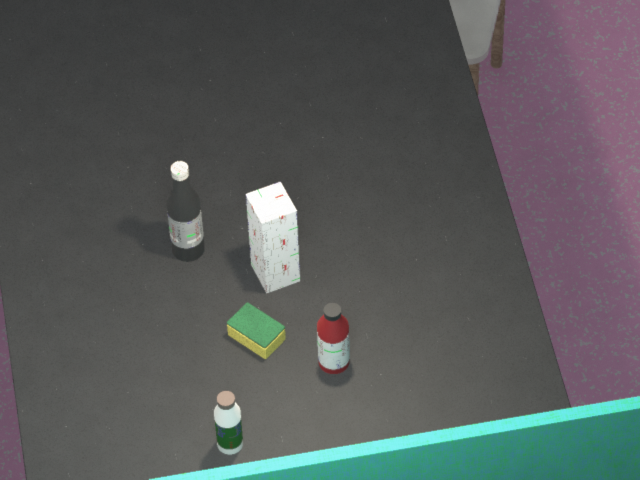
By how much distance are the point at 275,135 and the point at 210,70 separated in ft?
0.687

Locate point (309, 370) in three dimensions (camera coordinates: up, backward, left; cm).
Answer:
(-22.8, -430.0, 1.8)

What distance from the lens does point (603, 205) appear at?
5.657 metres

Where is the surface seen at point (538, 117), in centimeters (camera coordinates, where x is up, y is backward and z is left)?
(29.0, -582.4, -51.8)

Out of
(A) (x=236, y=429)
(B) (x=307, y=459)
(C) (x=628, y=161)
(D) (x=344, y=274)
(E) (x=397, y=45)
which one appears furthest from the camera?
(C) (x=628, y=161)

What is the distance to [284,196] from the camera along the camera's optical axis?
4.277 m

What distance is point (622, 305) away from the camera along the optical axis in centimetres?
548.1

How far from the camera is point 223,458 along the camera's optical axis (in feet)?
13.756

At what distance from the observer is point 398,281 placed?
14.483 ft

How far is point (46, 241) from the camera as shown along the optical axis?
4.489 metres

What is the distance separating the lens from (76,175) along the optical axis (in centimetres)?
458.3

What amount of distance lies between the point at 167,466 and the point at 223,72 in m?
0.897

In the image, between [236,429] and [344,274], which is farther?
[344,274]

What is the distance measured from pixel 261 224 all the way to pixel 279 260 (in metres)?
0.120

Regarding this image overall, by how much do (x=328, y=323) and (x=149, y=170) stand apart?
57.9 centimetres

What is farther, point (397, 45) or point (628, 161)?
point (628, 161)

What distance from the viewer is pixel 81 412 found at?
4258 mm

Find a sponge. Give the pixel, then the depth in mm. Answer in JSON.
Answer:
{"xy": [256, 330], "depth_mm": 4308}
